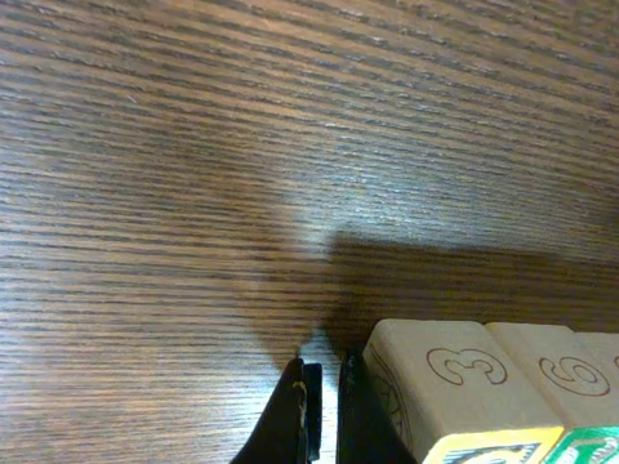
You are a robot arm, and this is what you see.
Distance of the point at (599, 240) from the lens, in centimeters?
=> Around 9.9 cm.
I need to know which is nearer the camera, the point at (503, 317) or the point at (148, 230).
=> The point at (148, 230).
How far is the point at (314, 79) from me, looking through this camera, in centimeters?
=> Around 6.6 cm.
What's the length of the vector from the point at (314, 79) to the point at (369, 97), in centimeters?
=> Around 1.0 cm.
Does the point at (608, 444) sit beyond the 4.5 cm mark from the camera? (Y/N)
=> Y.
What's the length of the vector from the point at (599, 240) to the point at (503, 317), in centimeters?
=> Around 2.9 cm.
